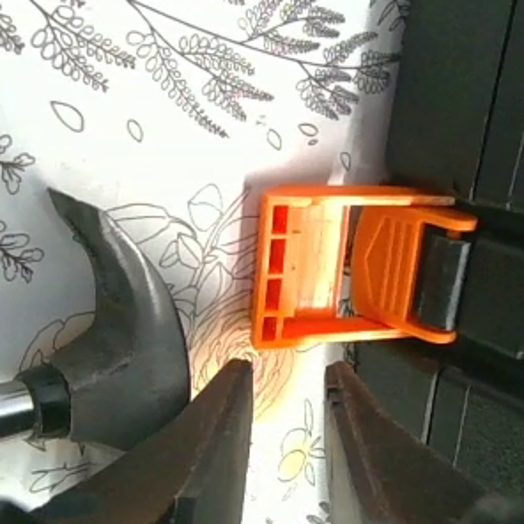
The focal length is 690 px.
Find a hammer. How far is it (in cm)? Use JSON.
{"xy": [117, 383], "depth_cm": 12.0}
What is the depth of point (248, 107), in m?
0.141
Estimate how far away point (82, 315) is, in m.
0.130
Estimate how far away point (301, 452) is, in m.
0.196
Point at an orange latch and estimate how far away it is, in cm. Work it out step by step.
Pixel: (307, 220)
Edge pixels: (363, 188), (363, 339)
Size in the image = 339 - 188 = 151 px
Physical size ≈ 3.7 cm
Depth = focal length · physical size / size in the image = 690 · 3.7 / 151 = 16.9 cm
